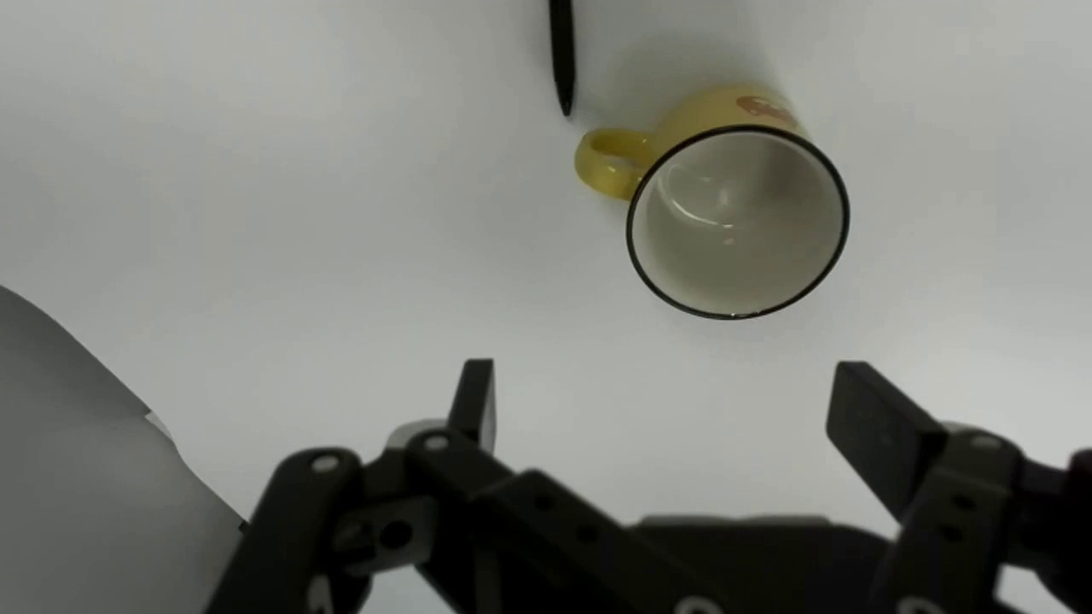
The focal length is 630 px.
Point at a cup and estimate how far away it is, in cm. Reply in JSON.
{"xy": [726, 180], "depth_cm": 35.2}
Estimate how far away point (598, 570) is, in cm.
7.7
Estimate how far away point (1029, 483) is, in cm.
11.1
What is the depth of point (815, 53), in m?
0.315
